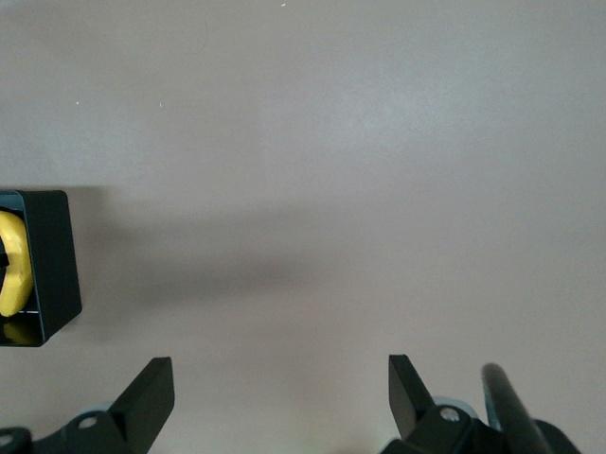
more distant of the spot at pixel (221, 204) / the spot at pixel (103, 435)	The spot at pixel (221, 204).
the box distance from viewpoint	57.0cm.
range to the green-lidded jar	Not found.
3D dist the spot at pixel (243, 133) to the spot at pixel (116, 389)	53.1cm.
